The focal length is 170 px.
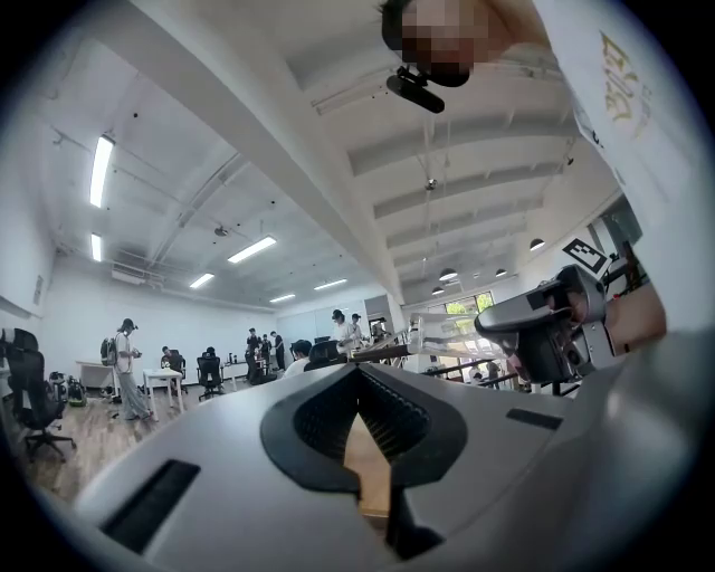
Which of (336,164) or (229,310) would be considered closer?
(336,164)

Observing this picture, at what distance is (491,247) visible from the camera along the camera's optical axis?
5.175m

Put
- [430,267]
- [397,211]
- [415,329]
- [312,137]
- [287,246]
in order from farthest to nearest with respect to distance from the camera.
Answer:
1. [430,267]
2. [287,246]
3. [397,211]
4. [312,137]
5. [415,329]

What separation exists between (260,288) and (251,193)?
14.220ft

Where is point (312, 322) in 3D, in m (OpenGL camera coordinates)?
(-1.497, -1.385, -5.608)

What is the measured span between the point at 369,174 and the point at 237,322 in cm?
583.8

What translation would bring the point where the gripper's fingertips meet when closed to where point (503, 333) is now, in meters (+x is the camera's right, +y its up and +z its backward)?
(0.143, 0.000, -0.028)

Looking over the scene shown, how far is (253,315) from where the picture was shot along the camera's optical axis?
220.67 inches

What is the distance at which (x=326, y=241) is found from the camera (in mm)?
4373

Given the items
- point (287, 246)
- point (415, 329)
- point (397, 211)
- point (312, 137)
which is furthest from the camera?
point (287, 246)

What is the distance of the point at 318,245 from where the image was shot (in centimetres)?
446.5

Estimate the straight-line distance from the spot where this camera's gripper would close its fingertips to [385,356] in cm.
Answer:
122.2

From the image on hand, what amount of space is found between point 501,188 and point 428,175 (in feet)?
9.164

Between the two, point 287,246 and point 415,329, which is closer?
point 415,329

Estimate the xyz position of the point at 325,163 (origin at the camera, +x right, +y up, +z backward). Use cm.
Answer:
(-27.1, 106.2, -132.4)

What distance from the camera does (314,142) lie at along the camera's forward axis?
1.172m

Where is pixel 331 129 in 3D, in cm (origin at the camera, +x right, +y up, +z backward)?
(-32.2, 200.2, -175.2)

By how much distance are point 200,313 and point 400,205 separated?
6.216 metres

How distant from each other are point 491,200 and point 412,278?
365.9 centimetres

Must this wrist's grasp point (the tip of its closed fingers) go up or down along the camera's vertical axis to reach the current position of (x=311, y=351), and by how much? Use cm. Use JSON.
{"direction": "down", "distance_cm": 52.5}

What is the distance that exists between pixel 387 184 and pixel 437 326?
3.396m

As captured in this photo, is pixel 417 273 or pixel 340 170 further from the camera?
pixel 417 273

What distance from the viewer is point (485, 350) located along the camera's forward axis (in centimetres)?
17.0

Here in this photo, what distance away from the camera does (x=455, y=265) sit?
5.850 meters

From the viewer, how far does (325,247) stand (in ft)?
15.157

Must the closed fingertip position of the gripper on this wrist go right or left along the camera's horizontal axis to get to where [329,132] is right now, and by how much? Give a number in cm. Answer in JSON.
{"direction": "left", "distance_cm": 35.1}

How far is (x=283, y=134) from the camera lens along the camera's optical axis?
0.737 m
